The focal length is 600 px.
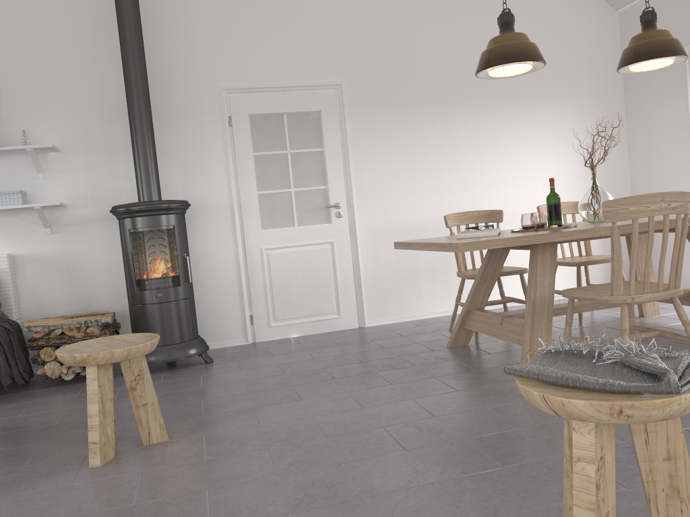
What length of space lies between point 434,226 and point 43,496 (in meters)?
3.76

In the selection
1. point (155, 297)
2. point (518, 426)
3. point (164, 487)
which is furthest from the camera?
point (155, 297)

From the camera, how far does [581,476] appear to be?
1345 mm

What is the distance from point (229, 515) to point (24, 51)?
396cm

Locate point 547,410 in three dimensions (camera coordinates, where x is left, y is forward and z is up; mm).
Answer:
(-459, 1354, -344)

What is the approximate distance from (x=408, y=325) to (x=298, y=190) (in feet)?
4.75

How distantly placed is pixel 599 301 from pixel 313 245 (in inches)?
106

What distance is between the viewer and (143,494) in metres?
2.15

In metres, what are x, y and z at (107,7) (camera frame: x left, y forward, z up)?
(1.80, 4.54, 1.91)

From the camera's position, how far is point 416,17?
16.9ft

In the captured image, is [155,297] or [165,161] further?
[165,161]

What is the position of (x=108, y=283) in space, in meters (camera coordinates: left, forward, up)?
(1.83, 4.60, -0.19)

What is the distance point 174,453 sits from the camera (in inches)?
99.9

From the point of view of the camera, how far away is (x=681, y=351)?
3367 mm

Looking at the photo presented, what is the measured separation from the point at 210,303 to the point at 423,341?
1.73 meters

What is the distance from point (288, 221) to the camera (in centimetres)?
496

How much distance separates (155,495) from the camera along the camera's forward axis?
2.14 metres

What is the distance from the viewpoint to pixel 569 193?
219 inches

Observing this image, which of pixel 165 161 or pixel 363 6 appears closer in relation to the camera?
pixel 165 161

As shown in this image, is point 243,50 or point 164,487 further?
point 243,50

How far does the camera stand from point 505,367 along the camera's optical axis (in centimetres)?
153

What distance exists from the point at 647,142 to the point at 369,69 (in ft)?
8.66

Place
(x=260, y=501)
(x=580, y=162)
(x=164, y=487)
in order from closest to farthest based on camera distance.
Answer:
(x=260, y=501) < (x=164, y=487) < (x=580, y=162)
